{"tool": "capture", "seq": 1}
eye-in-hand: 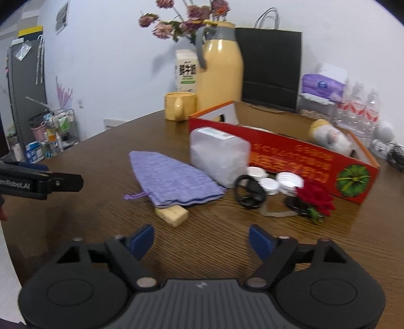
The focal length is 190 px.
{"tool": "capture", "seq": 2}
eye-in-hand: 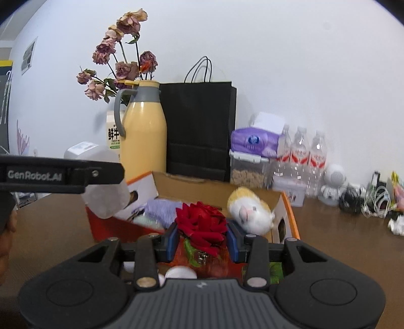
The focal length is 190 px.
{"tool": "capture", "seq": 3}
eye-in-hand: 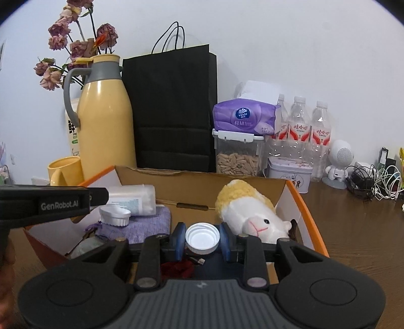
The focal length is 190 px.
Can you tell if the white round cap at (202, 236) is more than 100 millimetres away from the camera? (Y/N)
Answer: Y
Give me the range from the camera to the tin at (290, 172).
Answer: 388 millimetres
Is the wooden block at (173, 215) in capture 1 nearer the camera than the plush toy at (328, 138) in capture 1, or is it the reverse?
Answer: The wooden block
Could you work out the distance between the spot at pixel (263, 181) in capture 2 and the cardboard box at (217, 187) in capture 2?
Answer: 162 millimetres
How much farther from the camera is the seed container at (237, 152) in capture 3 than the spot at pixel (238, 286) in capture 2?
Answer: 348 millimetres
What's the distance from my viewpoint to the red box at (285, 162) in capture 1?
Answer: 263 millimetres
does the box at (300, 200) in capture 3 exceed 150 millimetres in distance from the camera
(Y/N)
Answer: Y
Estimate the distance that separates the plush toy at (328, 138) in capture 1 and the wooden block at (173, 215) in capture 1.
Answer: 299 millimetres
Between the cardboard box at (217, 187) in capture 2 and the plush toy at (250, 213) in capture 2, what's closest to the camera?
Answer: The plush toy
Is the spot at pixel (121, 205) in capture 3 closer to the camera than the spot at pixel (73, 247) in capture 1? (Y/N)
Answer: N
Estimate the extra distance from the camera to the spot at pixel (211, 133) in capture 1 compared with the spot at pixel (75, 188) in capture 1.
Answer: 91 millimetres
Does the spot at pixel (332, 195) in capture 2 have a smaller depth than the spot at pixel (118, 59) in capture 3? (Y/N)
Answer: N
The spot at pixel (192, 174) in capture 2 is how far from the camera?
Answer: 595 millimetres
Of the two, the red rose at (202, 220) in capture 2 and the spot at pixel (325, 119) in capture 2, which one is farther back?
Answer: The spot at pixel (325, 119) in capture 2
